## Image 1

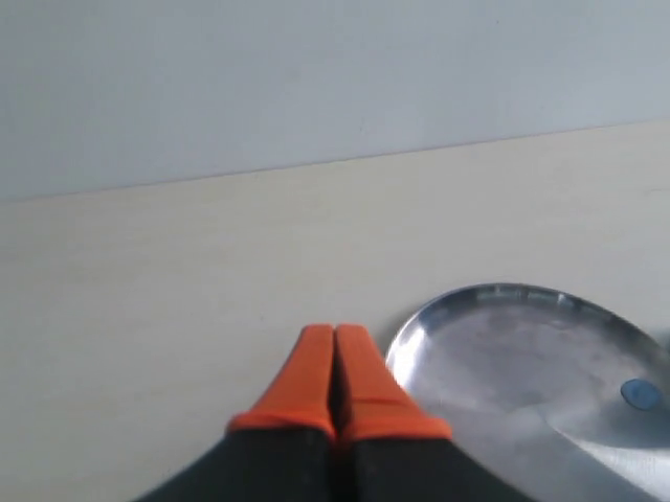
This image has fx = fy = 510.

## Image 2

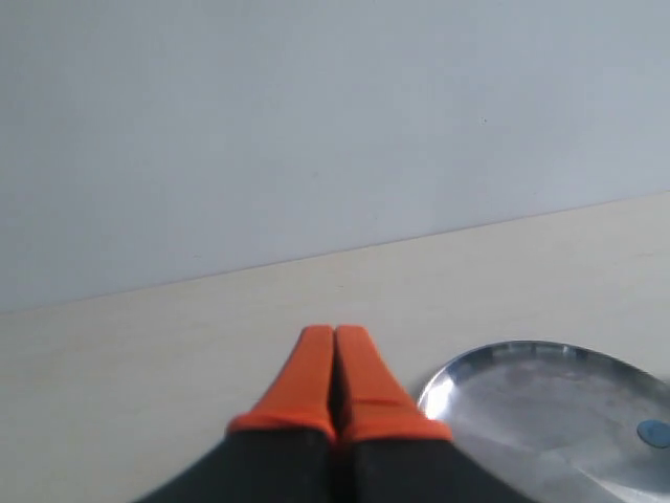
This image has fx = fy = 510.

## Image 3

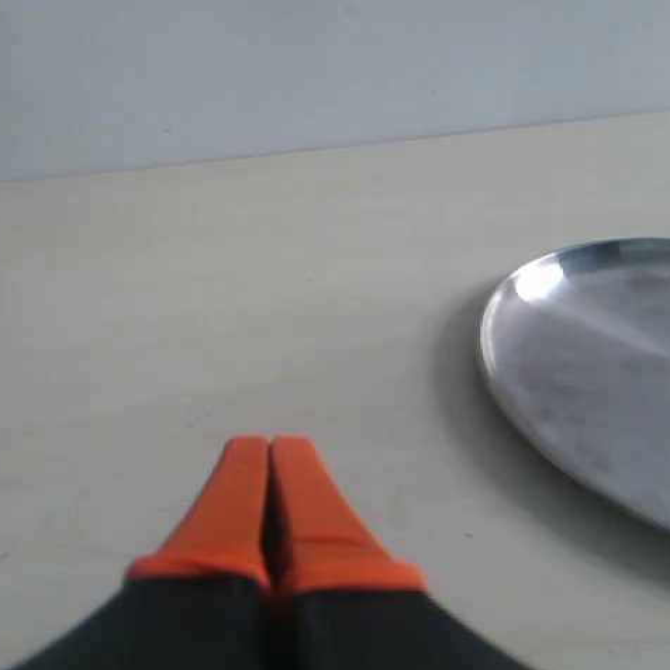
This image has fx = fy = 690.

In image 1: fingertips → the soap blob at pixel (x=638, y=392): 0.401 m.
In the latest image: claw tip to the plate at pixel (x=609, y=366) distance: 0.328 m.
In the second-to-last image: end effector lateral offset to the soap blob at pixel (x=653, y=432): 0.273 m right.
